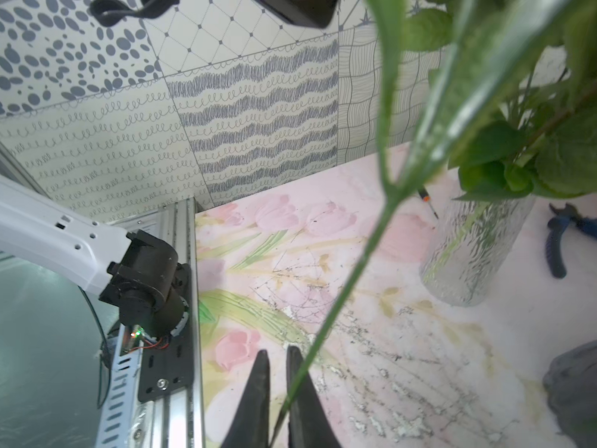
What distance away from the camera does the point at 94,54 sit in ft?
1.26

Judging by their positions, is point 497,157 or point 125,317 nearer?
point 497,157

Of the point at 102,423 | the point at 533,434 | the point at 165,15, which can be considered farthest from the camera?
the point at 165,15

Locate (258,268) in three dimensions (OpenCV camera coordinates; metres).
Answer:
(-0.072, 0.073, 0.441)

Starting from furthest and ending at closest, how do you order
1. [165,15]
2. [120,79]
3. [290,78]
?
[290,78] → [120,79] → [165,15]

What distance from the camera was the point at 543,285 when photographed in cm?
37.6

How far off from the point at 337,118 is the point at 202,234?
1.335 feet

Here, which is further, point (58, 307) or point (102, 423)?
point (58, 307)

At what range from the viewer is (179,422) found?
294 mm

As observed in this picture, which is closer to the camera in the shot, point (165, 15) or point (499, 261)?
point (499, 261)

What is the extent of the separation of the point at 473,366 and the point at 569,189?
8.38 inches

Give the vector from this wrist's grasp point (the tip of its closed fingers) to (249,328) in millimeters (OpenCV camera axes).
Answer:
(-65, 95, 272)

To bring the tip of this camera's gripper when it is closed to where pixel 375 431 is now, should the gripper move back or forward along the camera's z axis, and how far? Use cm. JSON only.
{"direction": "forward", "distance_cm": 18.4}

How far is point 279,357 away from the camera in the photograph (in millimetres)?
337

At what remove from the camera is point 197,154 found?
0.55 m

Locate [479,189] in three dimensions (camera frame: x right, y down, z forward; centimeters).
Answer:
(15.1, -2.7, 22.6)

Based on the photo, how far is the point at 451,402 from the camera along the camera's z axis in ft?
0.96

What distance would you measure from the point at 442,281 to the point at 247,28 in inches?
19.68

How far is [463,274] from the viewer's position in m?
0.33

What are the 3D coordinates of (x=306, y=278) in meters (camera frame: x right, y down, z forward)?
(0.010, 0.084, 0.419)

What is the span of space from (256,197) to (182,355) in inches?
13.46

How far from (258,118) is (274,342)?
42.4 centimetres

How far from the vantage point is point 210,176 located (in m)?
0.59

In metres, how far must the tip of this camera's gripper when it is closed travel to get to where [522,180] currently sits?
0.24

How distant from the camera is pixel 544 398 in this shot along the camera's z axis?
291 millimetres

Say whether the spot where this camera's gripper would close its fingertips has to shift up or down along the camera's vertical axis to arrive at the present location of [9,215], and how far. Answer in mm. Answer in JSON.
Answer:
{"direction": "up", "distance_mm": 57}

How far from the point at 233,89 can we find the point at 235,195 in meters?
0.24
